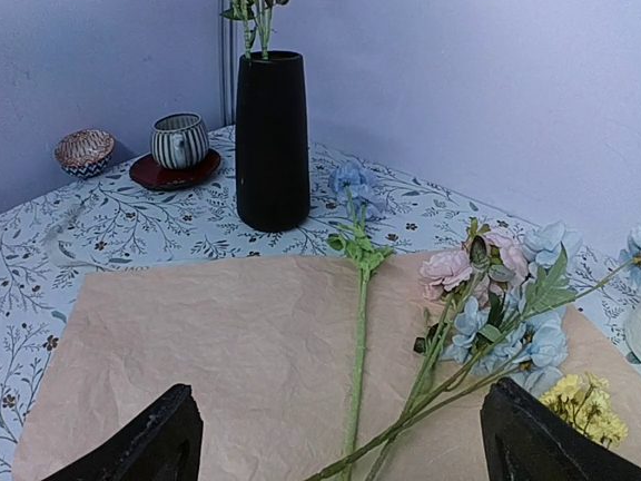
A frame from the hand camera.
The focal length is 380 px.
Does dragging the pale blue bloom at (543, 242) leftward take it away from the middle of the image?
No.
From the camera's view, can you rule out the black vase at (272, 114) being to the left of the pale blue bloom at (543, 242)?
No.
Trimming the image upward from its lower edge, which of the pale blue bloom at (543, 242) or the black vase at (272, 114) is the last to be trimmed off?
The black vase.
